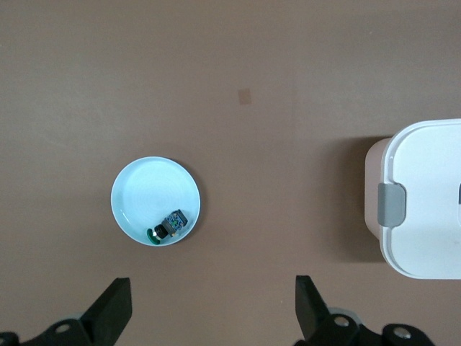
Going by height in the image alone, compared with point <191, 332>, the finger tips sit higher.
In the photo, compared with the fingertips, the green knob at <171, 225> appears higher.
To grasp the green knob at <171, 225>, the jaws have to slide left.
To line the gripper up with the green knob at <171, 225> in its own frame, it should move 112mm left and 70mm down.
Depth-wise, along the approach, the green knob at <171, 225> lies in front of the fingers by 388mm.
